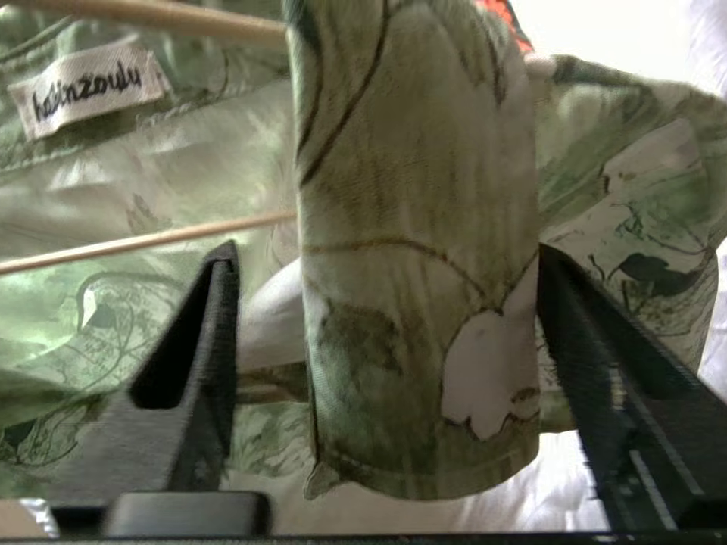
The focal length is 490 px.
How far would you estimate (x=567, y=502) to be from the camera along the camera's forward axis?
0.68 metres

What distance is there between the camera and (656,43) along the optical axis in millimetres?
773

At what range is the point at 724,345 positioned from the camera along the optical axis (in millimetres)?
782

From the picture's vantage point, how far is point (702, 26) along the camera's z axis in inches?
29.35

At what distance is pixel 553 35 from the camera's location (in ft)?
2.81

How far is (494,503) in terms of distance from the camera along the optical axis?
66.9 centimetres

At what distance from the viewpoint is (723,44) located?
29.35 inches

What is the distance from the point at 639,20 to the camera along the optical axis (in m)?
0.77
